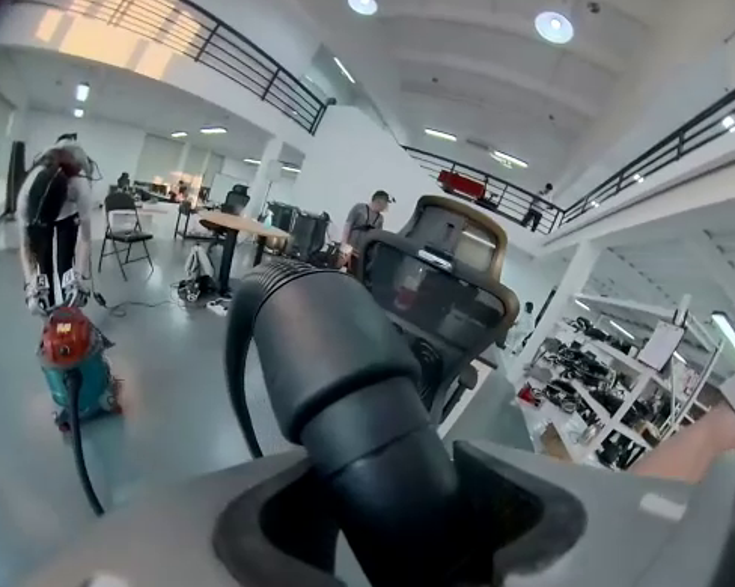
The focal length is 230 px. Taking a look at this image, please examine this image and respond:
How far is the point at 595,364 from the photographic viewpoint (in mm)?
1442

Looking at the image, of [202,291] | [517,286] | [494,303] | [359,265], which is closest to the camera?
[494,303]

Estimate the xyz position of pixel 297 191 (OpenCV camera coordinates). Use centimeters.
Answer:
(-160.0, -231.4, 507.2)

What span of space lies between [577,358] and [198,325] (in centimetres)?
345.8

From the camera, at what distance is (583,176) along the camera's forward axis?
3871 mm

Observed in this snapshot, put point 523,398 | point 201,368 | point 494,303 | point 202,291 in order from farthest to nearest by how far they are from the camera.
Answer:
point 523,398
point 202,291
point 201,368
point 494,303

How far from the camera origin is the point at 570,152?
438.9 centimetres

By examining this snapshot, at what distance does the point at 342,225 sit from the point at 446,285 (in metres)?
4.344

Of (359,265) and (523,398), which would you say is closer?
(359,265)

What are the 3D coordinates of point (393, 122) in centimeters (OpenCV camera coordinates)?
(71.8, -584.1, 700.8)

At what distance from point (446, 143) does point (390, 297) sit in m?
8.800

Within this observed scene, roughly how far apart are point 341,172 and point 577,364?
5.088 meters

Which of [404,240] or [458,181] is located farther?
[458,181]

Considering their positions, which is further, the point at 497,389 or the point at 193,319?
the point at 497,389

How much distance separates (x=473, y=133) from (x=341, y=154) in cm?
470.4

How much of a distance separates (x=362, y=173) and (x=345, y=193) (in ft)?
1.666

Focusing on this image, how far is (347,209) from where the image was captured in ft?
15.132

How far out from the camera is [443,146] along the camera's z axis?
7.266 m

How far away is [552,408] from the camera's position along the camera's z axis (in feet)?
5.308

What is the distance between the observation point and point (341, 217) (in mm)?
4674

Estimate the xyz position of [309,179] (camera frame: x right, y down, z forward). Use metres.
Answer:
(-1.308, -2.529, 4.939)

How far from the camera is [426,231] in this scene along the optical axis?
629 mm

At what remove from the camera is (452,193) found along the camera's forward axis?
5.218 meters
